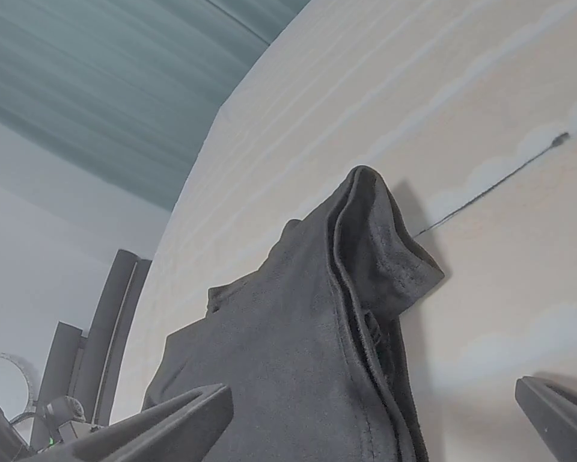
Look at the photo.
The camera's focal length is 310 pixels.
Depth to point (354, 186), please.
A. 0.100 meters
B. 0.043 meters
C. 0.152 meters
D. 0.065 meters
C.
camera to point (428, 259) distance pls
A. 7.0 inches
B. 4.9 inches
B.
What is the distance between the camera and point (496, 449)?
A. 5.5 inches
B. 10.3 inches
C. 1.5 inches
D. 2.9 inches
D.
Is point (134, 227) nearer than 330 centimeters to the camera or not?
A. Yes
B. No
A.
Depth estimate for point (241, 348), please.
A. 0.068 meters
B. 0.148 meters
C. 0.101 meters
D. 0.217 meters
D.
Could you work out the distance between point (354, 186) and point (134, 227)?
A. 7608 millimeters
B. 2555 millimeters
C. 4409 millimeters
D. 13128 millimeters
B.
